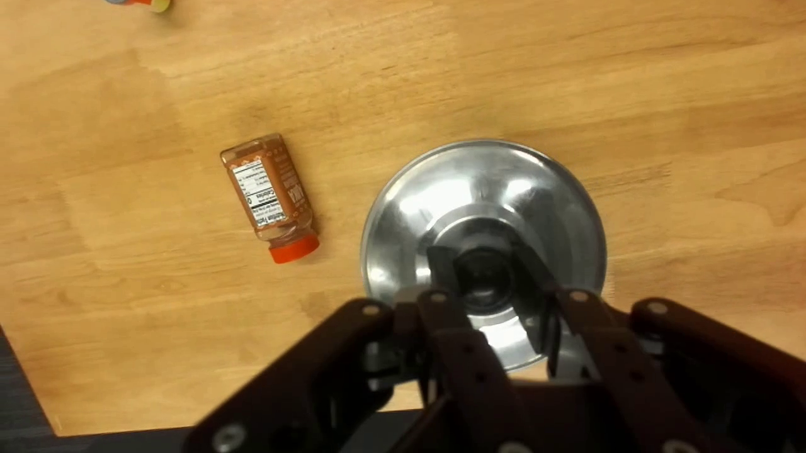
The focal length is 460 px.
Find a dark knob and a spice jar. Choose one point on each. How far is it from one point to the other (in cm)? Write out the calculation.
Dark knob: at (484, 280), depth ≈ 16.6 cm
Spice jar: at (271, 189), depth ≈ 38.2 cm
Gap in the image plane ≈ 14.8 cm
Depth gap = 38.2 − 16.6 = 21.6 cm
Total distance = √(gap in the image plane² + depth gap²) = √(14.8² + 21.6²) = 26.2 cm
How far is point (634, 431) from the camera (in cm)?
7.6
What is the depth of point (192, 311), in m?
0.48
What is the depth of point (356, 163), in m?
0.41
